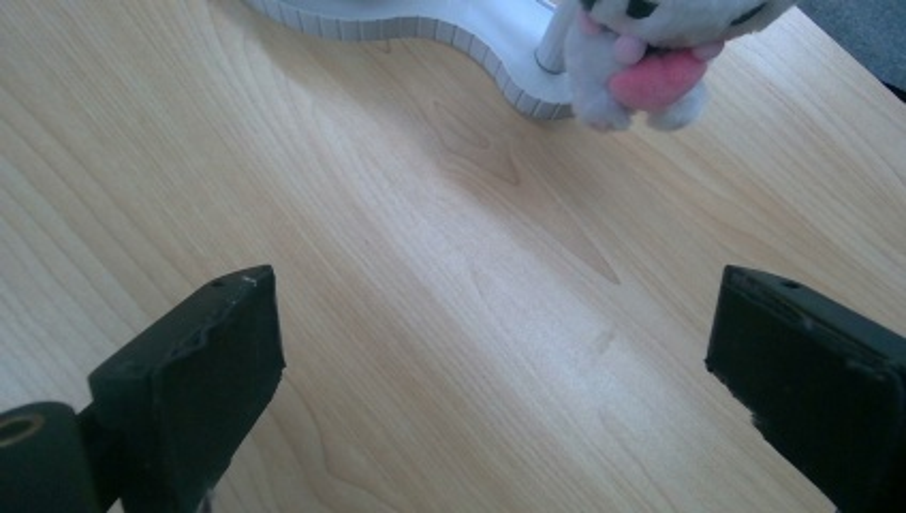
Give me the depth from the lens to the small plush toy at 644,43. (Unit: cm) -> Around 16.0 centimeters.
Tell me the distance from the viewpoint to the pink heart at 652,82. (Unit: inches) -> Around 6.5 inches.
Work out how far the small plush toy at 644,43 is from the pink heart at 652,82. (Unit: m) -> Around 0.014 meters.
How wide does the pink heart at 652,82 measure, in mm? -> Around 19 millimeters.
